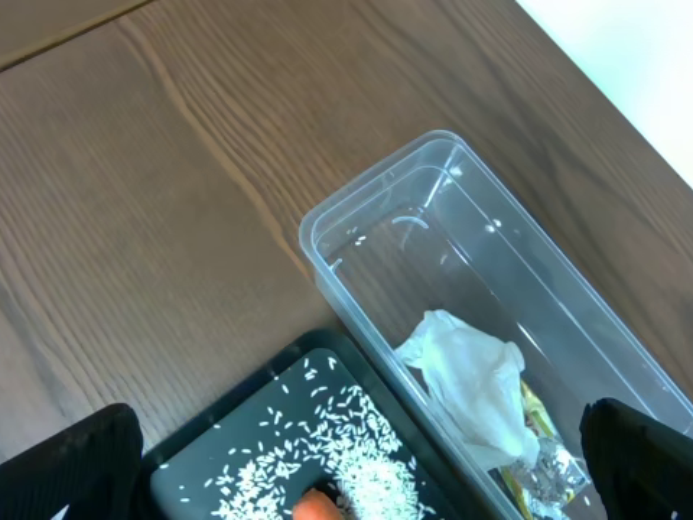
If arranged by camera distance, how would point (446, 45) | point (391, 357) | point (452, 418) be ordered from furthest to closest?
point (446, 45)
point (452, 418)
point (391, 357)

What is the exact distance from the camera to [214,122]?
0.413 metres

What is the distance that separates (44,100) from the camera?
39.9cm

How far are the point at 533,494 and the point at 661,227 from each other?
0.278 metres

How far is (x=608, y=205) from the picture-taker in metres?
0.432

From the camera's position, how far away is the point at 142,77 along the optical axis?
417 mm

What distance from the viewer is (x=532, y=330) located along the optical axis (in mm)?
385

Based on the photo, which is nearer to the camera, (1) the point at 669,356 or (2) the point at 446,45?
(1) the point at 669,356

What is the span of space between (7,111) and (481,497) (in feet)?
1.596

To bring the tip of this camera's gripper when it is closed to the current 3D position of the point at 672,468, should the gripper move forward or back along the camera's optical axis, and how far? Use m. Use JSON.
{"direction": "back", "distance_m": 0.027}

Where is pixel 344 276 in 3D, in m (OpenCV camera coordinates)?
(-0.001, 0.013, 0.384)

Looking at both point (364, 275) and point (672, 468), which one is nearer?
point (672, 468)

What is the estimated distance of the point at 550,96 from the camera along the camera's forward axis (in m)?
0.464

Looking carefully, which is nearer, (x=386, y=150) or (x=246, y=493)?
(x=246, y=493)

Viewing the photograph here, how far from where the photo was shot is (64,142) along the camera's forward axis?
0.391 meters

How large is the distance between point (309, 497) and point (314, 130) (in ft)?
0.972

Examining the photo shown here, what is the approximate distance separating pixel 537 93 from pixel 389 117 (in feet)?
0.523

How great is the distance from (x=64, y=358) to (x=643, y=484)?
1.218 feet

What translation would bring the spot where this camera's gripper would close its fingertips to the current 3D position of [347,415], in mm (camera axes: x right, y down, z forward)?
(-1, 83, 258)

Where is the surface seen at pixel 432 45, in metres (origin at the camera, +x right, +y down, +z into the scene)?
(0.086, -0.215, 0.466)

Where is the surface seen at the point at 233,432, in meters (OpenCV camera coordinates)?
(-0.082, 0.125, 0.341)

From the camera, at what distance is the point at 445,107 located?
0.446 metres

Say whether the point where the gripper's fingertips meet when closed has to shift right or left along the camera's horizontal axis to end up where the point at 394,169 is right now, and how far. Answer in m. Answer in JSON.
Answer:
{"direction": "right", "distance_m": 0.031}

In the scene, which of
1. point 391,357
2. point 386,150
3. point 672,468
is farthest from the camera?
point 386,150

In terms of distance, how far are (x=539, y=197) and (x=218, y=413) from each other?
0.332 metres

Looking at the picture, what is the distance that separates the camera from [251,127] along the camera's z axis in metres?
0.416

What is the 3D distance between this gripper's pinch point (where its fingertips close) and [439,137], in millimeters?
275
